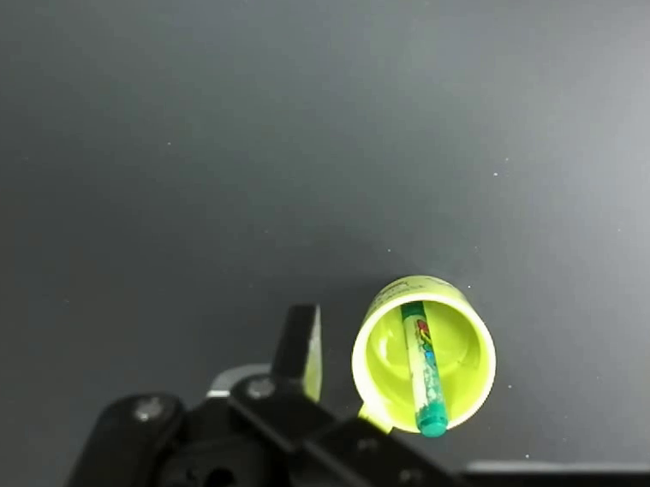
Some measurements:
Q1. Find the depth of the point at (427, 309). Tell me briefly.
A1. Roughly 461 millimetres.

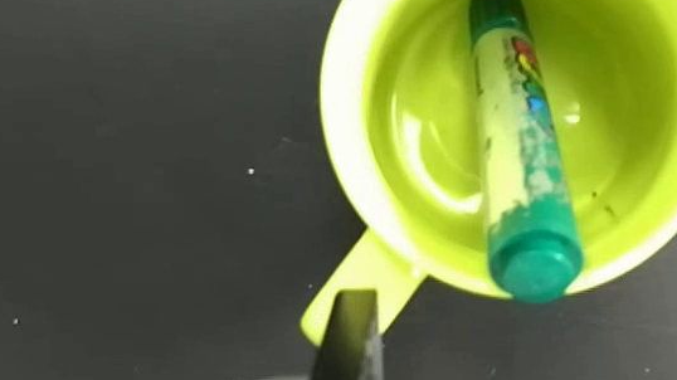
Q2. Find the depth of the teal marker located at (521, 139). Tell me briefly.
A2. Roughly 199 millimetres.

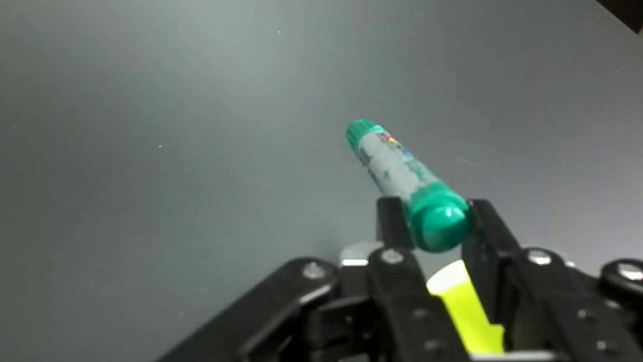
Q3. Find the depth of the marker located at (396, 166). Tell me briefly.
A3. Roughly 194 millimetres.

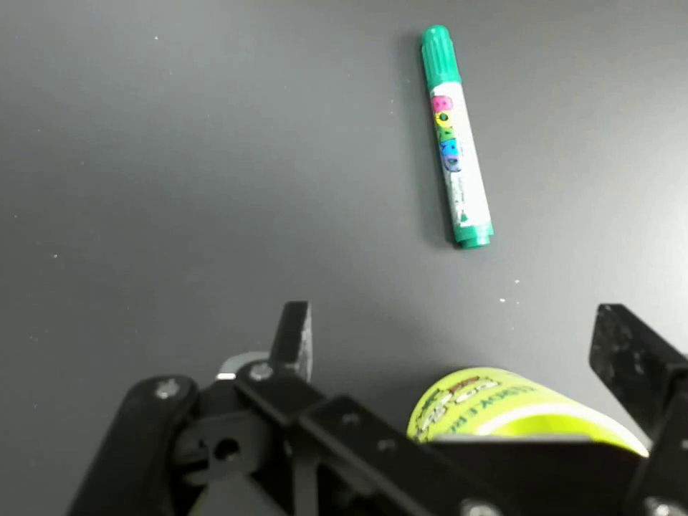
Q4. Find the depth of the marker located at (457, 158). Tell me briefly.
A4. Roughly 277 millimetres.

